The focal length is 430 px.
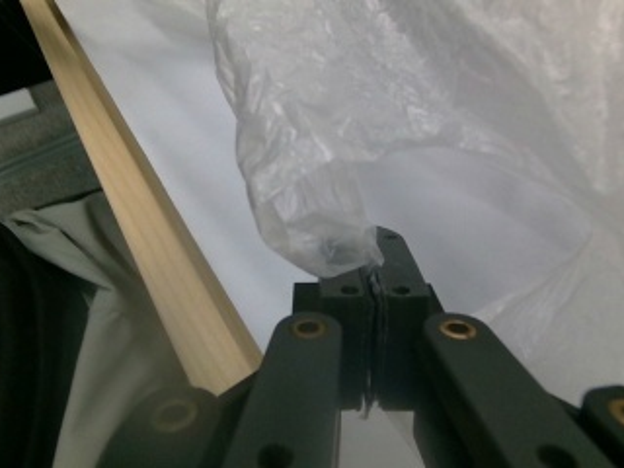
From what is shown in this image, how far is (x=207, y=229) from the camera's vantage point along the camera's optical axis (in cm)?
18.7

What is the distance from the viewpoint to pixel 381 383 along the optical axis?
0.255 ft

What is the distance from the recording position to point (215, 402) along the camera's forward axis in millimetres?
55

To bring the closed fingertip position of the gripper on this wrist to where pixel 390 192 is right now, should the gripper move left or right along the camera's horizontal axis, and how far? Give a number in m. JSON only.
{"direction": "right", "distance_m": 0.027}

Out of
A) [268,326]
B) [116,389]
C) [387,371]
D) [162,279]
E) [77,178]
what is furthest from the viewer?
[77,178]

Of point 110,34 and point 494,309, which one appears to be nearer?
point 494,309

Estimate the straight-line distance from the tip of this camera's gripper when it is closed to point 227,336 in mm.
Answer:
80

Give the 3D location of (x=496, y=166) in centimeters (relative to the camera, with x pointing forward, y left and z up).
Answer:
(20.1, -8.8, 3.2)

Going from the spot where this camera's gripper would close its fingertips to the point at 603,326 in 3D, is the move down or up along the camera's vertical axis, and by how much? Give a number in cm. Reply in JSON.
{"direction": "down", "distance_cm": 2.8}

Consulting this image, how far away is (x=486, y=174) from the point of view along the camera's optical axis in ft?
0.66

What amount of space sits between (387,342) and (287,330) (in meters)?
0.02

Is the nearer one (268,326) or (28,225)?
(268,326)

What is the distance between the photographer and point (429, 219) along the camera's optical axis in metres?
0.19

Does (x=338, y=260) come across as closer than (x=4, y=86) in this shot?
Yes

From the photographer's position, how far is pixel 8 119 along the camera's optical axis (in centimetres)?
143.0

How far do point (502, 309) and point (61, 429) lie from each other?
22.8 centimetres

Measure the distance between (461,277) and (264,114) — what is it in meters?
0.11

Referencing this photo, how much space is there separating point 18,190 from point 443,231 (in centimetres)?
137.5

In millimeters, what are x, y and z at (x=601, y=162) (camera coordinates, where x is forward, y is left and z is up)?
(199, -139, 34)

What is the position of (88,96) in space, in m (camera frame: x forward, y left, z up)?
(0.280, 0.147, 0.091)

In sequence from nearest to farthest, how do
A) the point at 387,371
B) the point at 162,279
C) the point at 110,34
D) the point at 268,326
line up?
1. the point at 387,371
2. the point at 268,326
3. the point at 162,279
4. the point at 110,34

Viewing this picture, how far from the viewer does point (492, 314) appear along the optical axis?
16.1cm

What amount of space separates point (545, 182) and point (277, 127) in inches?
5.81

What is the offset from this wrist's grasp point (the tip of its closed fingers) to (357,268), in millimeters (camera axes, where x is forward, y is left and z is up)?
(-21, 1, -1)

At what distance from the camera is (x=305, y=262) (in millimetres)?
96

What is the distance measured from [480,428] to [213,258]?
5.57 inches

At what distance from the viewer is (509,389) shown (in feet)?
0.18
